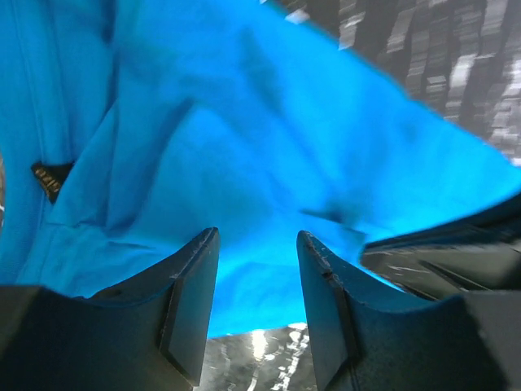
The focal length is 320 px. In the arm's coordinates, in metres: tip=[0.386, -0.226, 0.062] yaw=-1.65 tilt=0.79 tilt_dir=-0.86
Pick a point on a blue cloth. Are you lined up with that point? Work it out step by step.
Blue cloth: at (201, 114)
Going straight down, the gripper lands at: (222, 216)
Gap right in the image ≈ -0.008 m
Gap up in the image ≈ 0.055 m
Image right, in the arm's axes = (cos(yaw), sin(yaw)) = (cos(-1.65), sin(-1.65)) = (-0.079, -0.997)
Image up, in the arm's axes = (-sin(yaw), cos(yaw)) = (0.997, -0.079)
Move = gap right × image right + gap up × image up = -0.008 × (-0.079, -0.997) + 0.055 × (0.997, -0.079) = (0.055, 0.004) m
Goal = tip + move = (0.386, -0.226) + (0.055, 0.004) = (0.441, -0.222) m
Length of the move = √(0.055² + 0.004²) = 0.055 m
Lined up (within 0.02 m)? 0.055 ≥ 0.02, so no
